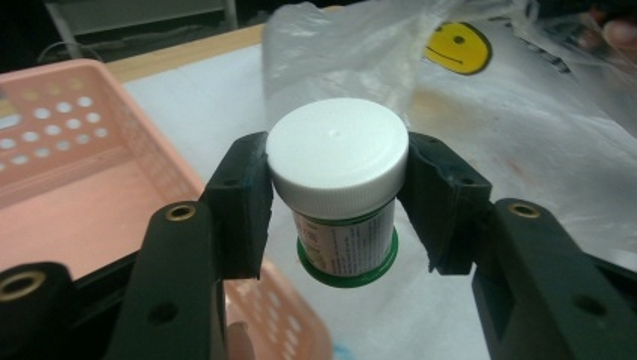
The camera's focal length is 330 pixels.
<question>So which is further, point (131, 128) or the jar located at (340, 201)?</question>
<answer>Point (131, 128)</answer>
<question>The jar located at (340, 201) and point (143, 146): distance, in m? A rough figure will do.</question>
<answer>About 0.21 m</answer>
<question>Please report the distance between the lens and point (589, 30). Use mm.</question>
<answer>About 229 mm</answer>
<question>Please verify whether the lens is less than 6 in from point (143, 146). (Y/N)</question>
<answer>N</answer>
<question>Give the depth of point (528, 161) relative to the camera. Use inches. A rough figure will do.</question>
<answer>About 14 in</answer>
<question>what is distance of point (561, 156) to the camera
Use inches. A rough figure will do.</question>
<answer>About 14 in</answer>
